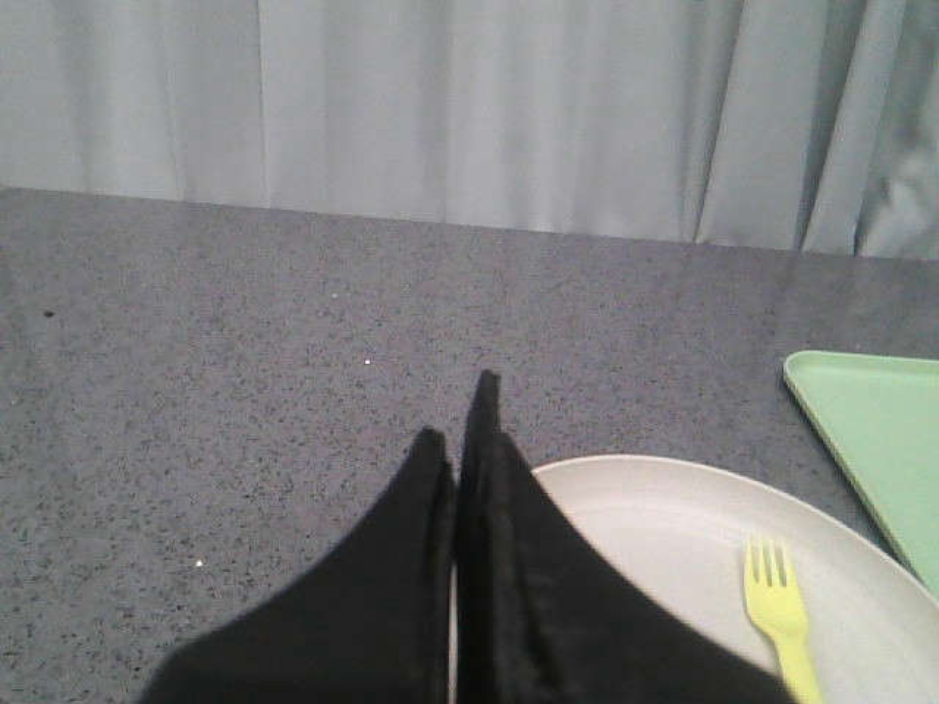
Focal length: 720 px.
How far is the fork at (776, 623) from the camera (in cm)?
32.5
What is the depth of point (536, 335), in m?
0.547
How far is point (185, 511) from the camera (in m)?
0.363
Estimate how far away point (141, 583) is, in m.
0.323
